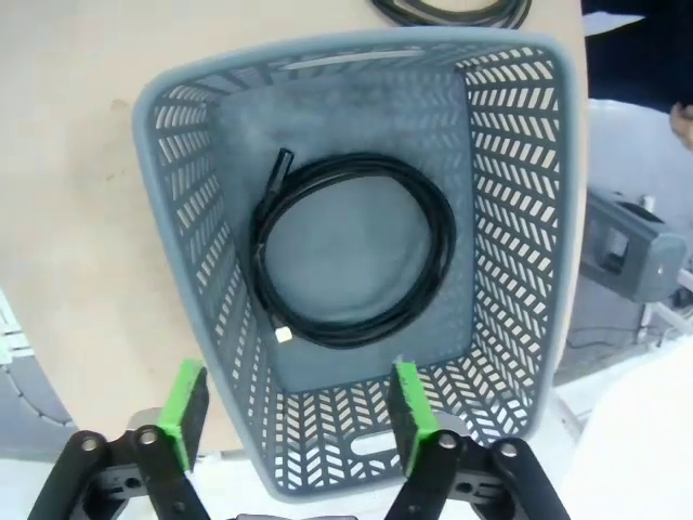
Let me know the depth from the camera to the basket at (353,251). 32.5 cm
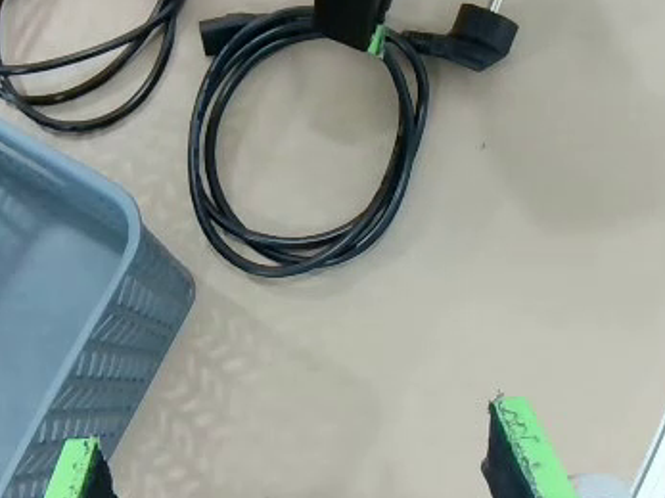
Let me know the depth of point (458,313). 38.2 cm
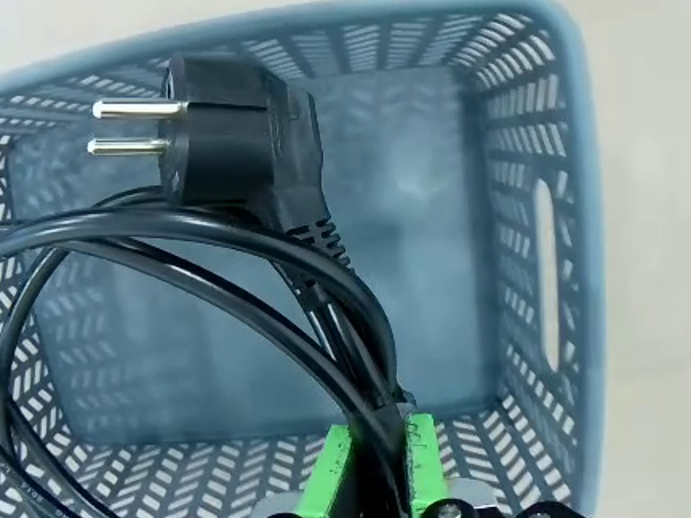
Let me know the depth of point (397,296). 32.3 cm
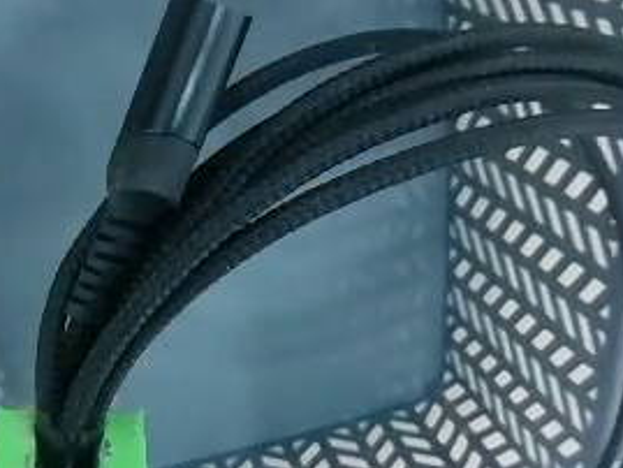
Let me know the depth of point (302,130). 12.7 cm
